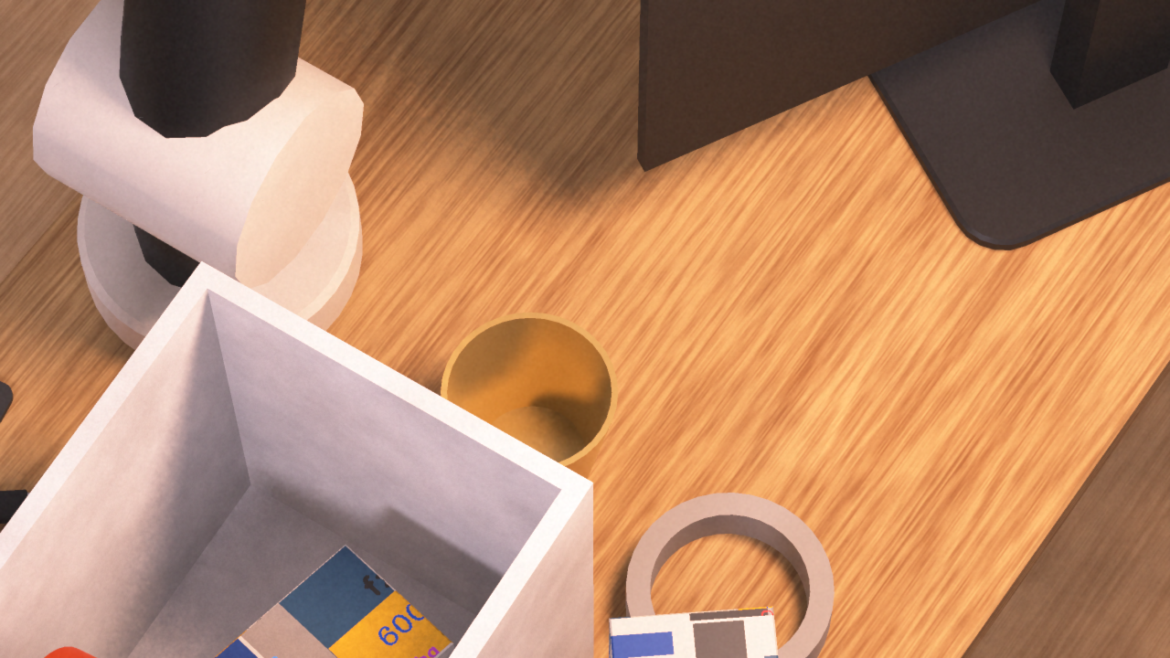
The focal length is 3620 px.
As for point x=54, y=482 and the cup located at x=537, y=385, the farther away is the cup located at x=537, y=385.
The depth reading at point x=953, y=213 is 182 cm.
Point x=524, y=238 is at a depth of 183 cm.
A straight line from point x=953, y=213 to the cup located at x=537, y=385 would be 23 cm long.
